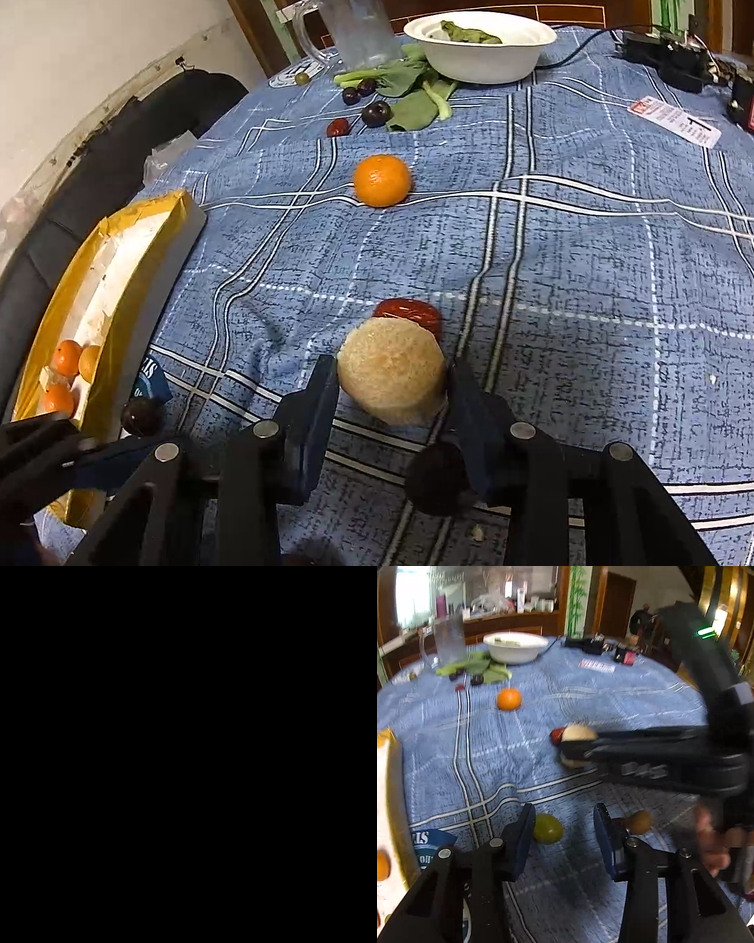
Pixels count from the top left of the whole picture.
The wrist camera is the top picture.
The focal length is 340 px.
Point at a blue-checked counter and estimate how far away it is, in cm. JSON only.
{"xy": [617, 254], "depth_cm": 13.9}
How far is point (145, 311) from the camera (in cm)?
20.4
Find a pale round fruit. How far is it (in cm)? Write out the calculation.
Pixel: (391, 377)
Edges: (337, 367), (444, 375)
Span in the image = sqrt((444 - 337)^2 + (375 - 367)^2) = 107 px
Actual span ≈ 3.7 cm
Depth = focal length * actual span / span in the image = 340 * 3.7 / 107 = 11.8 cm
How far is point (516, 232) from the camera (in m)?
0.167
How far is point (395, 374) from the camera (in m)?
0.107
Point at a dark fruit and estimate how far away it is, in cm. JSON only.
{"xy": [440, 475], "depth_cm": 9.7}
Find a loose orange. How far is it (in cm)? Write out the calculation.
Pixel: (383, 181)
Edges: (353, 184), (411, 177)
Span in the image = sqrt((411 - 353)^2 + (184 - 177)^2) = 58 px
Actual span ≈ 3.6 cm
Depth = focal length * actual span / span in the image = 340 * 3.6 / 58 = 21.1 cm
